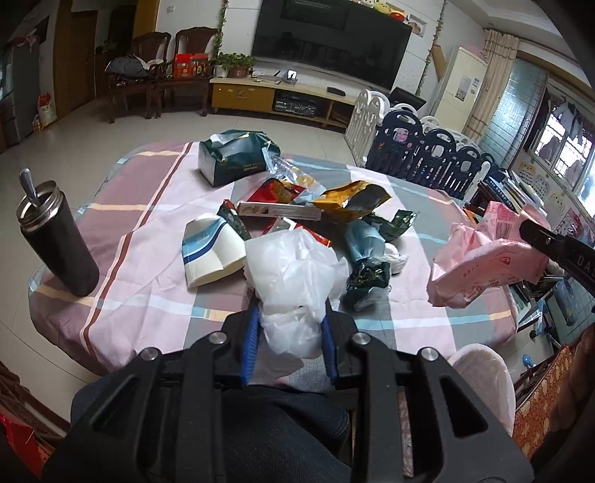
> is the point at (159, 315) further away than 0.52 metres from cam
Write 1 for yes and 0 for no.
0
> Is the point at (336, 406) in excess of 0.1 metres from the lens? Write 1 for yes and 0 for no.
1
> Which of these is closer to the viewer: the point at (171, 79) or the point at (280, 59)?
the point at (171, 79)
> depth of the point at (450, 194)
1.69 metres
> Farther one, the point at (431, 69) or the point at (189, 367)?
the point at (431, 69)
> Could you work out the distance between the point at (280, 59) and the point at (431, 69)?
1.91 metres
